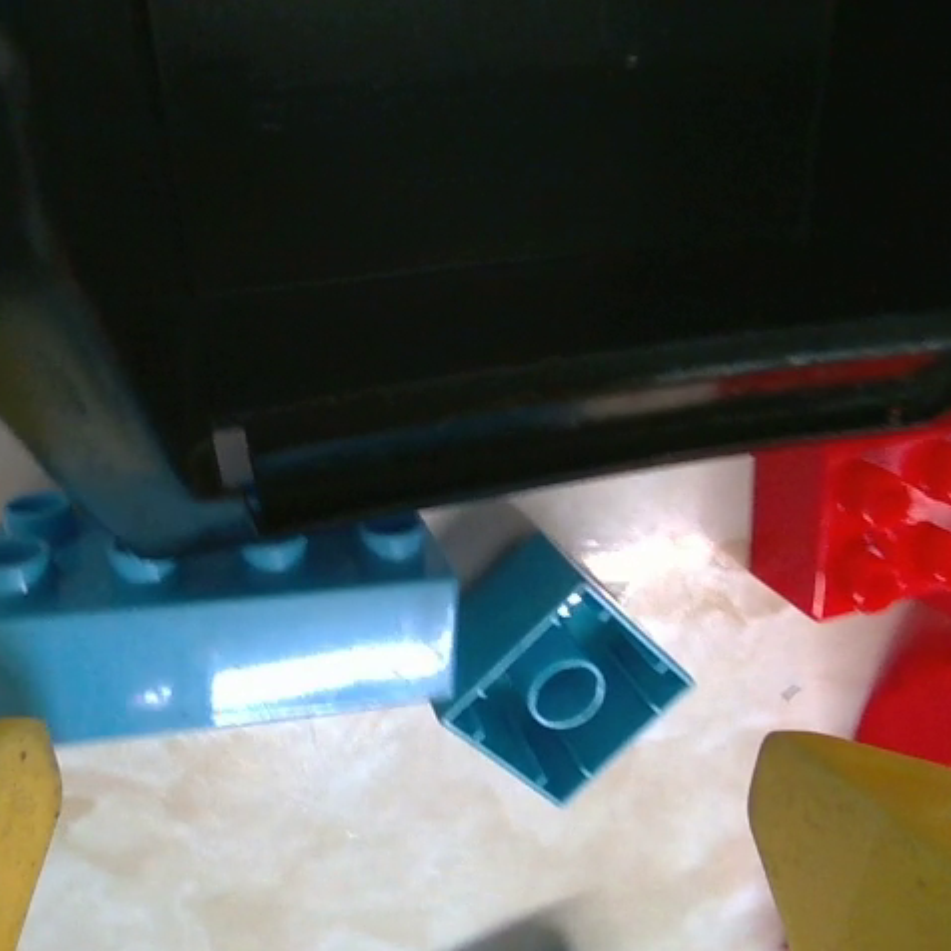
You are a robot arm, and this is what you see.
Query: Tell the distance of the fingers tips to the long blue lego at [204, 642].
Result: Around 29 millimeters, I'd say.
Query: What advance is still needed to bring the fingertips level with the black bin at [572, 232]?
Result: 54 millimeters along the approach axis.
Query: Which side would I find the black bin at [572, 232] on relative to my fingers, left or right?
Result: The black bin at [572, 232]? right.
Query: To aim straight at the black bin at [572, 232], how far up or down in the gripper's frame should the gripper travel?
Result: Around 53 millimeters up, I think.
